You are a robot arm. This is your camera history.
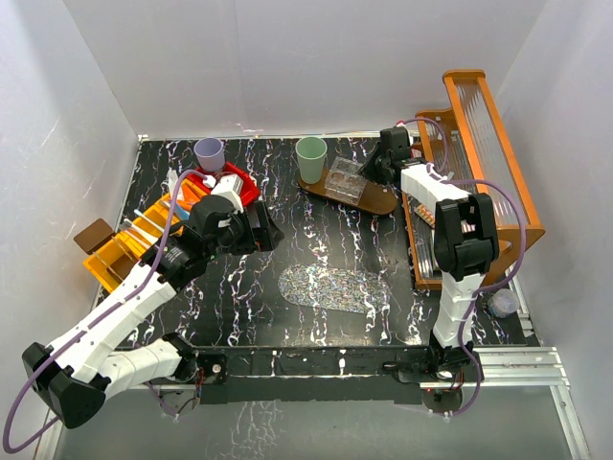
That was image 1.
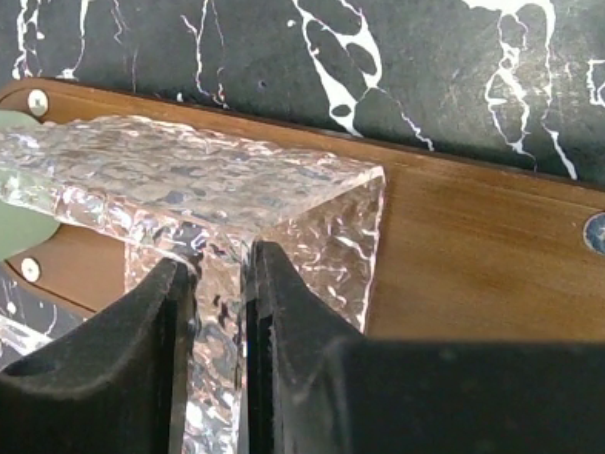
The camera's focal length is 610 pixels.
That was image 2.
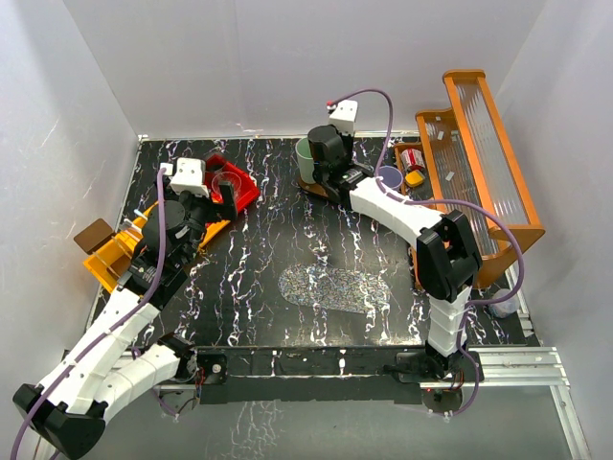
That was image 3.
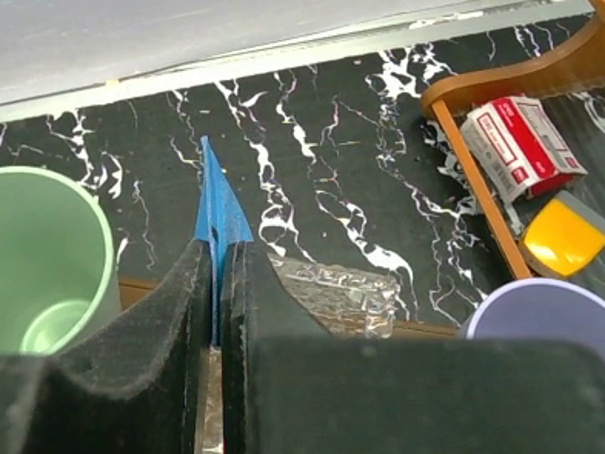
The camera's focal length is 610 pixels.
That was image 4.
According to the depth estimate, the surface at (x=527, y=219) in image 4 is 43.7 centimetres from the camera.
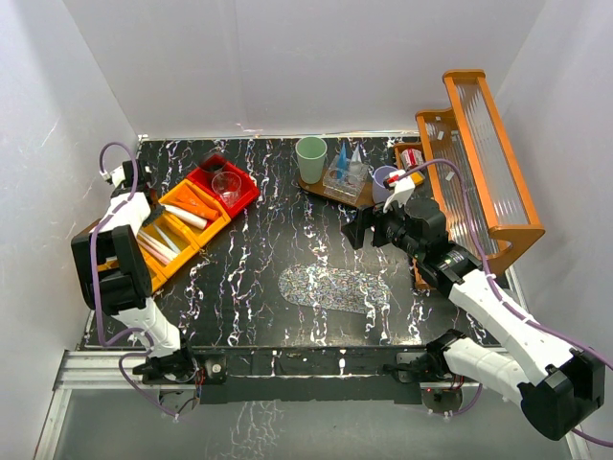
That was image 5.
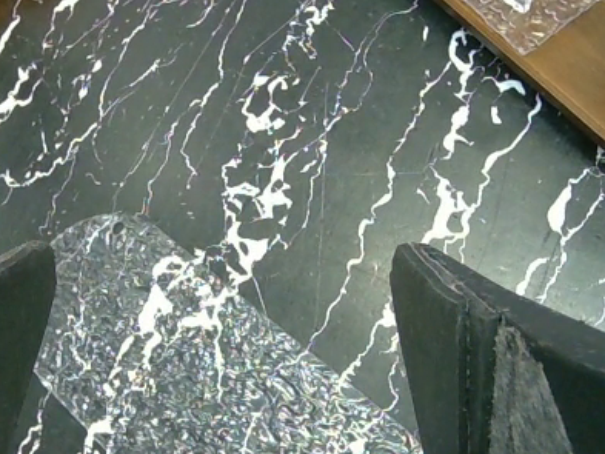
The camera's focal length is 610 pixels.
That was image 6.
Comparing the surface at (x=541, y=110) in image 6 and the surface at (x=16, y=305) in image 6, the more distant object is the surface at (x=541, y=110) in image 6.
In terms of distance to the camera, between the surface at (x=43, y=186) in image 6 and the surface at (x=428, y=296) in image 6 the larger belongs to the surface at (x=43, y=186) in image 6.
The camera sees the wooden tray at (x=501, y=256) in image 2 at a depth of 17.7 centimetres.
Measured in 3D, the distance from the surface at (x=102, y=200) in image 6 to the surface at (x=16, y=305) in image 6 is 28.4 centimetres.
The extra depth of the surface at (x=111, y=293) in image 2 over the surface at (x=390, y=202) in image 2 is 6.5 centimetres.
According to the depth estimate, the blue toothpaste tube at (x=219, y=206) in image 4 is 13.8 centimetres from the camera.
